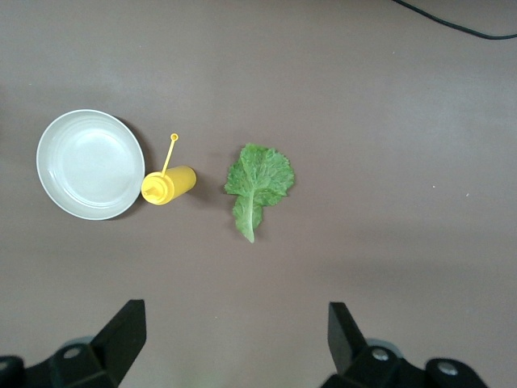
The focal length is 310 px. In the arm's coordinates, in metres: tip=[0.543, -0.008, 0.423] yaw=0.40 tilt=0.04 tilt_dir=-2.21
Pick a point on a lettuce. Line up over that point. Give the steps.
Lettuce: pixel (258, 182)
Where the gripper would land: (260, 197)
Gap right in the picture: about -0.002 m
Gap up in the picture: about 0.029 m
Picture right, in the arm's axes = (cos(yaw), sin(yaw)) = (cos(0.40), sin(0.40)) = (0.921, 0.389)
Picture up, in the arm's axes = (-sin(yaw), cos(yaw)) = (-0.389, 0.921)
Move = gap right * picture right + gap up * picture up = -0.002 * (0.921, 0.389) + 0.029 * (-0.389, 0.921) = (-0.013, 0.026) m
Goal = tip + move = (0.543, -0.008) + (-0.013, 0.026) = (0.530, 0.018) m
Distance to move = sqrt((-0.013)^2 + 0.026^2) = 0.029 m
Lined up to begin with (within 0.02 m)? 0.029 >= 0.02, so no
